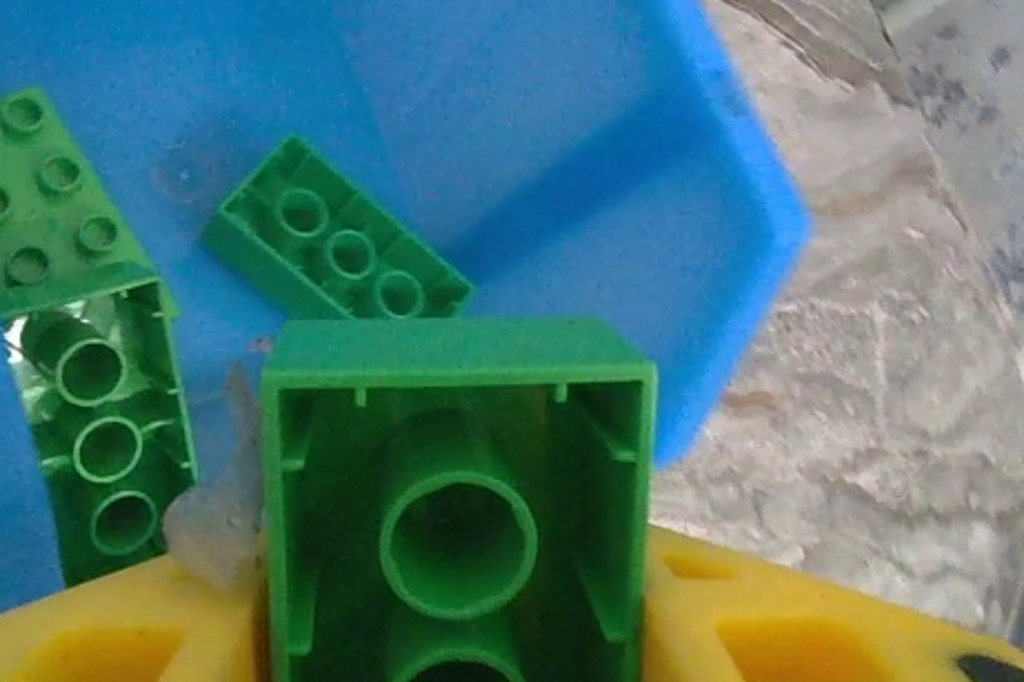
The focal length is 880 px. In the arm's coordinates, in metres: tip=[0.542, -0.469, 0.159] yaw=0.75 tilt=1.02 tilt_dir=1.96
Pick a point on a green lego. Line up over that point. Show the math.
Green lego: at (458, 460)
Where the gripper would land: (445, 573)
Gap right in the picture ≈ -0.012 m
Gap up in the picture ≈ 0.005 m
Picture right, in the arm's axes = (cos(yaw), sin(yaw)) = (cos(0.75), sin(0.75)) = (0.732, 0.682)
Picture up, in the arm's axes = (-sin(yaw), cos(yaw)) = (-0.682, 0.732)
Move = gap right × picture right + gap up × picture up = -0.012 × (0.732, 0.682) + 0.005 × (-0.682, 0.732) = (-0.012, -0.005) m
New position = tip + move = (0.542, -0.469) + (-0.012, -0.005) = (0.530, -0.474) m
Length of the move = √((-0.012)² + (-0.005)²) = 0.013 m
Lined up already (within 0.02 m)? 0.013 < 0.02, so yes
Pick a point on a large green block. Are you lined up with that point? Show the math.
Large green block: at (83, 305)
Where the gripper would land: (445, 573)
Gap right in the picture ≈ -0.033 m
Gap up in the picture ≈ 0.055 m
Picture right, in the arm's axes = (cos(yaw), sin(yaw)) = (cos(0.75), sin(0.75)) = (0.732, 0.682)
Picture up, in the arm's axes = (-sin(yaw), cos(yaw)) = (-0.682, 0.732)
Move = gap right × picture right + gap up × picture up = -0.033 × (0.732, 0.682) + 0.055 × (-0.682, 0.732) = (-0.062, 0.018) m
New position = tip + move = (0.542, -0.469) + (-0.062, 0.018) = (0.480, -0.451) m
Length of the move = √((-0.062)² + 0.018²) = 0.065 m
Lined up (within 0.02 m)? 0.065 ≥ 0.02, so no
